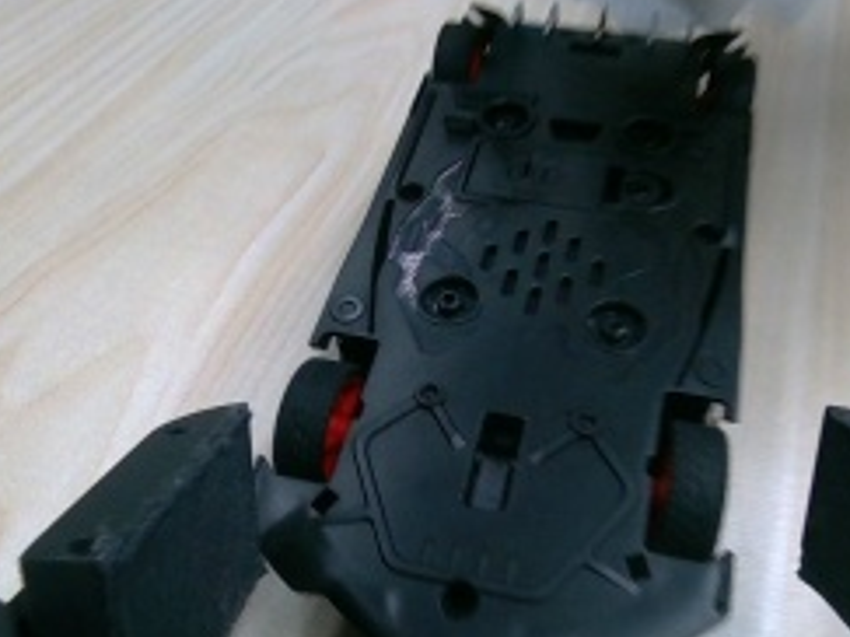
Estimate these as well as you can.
Give me the depth of the toy car.
9.7 cm
From the image, estimate how long the small wheel near (323, 393) really is.
1.6 cm
In the actual world, the small wheel near (323, 393) is how far from the toy car near (494, 484)?
2.6 cm
Can you tell how far the small wheel near (323, 393) is from the camera?
10.1 cm
